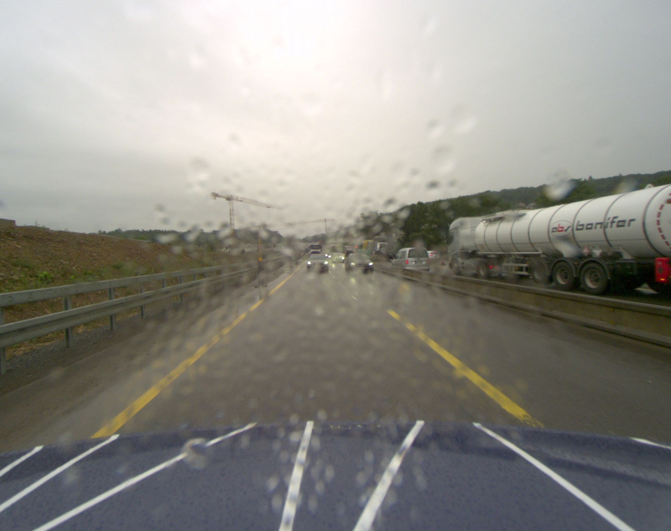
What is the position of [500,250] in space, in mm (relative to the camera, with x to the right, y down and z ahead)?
(8376, -760, 17522)

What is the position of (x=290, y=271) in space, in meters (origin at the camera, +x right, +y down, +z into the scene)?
(-4.31, 0.53, 29.26)

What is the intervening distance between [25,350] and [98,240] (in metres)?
18.8

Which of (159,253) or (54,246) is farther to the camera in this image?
(159,253)

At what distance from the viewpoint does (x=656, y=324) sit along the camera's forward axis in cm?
537

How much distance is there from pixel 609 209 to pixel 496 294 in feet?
16.6

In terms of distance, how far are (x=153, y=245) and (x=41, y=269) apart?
43.6ft

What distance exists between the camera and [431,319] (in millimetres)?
8076

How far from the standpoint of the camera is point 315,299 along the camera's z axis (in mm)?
11976

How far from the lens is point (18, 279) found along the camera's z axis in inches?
442

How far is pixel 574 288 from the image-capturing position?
12155mm

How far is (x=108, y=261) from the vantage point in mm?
17523

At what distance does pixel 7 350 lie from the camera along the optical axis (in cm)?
414

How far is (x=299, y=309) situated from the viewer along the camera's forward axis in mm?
9853

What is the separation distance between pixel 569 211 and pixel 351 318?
33.3 feet

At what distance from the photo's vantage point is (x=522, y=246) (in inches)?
610

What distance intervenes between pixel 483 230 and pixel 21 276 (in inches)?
837

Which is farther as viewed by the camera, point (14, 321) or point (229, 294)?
point (229, 294)

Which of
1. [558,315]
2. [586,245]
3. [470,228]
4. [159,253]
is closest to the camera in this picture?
[558,315]

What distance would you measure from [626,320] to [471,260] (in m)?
14.9

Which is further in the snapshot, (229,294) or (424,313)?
(229,294)

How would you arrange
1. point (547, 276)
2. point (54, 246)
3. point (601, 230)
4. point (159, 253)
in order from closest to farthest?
point (601, 230) < point (547, 276) < point (54, 246) < point (159, 253)

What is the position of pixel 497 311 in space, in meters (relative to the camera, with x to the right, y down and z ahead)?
(4.37, 1.25, 9.31)
